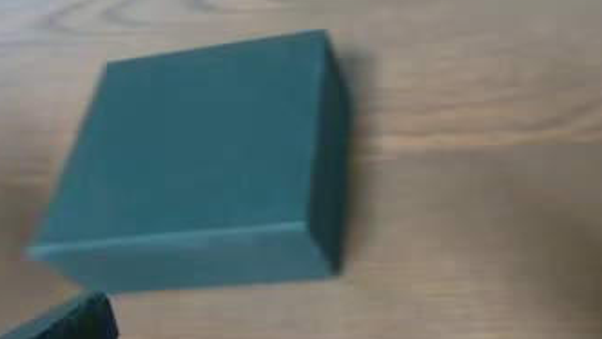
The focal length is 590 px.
the spot at (142, 292) range from camera ... 0.494m.
the spot at (127, 116) range from camera ... 0.488m.
the spot at (91, 251) range from camera ... 0.432m.
the spot at (376, 42) range from camera ... 0.570m.
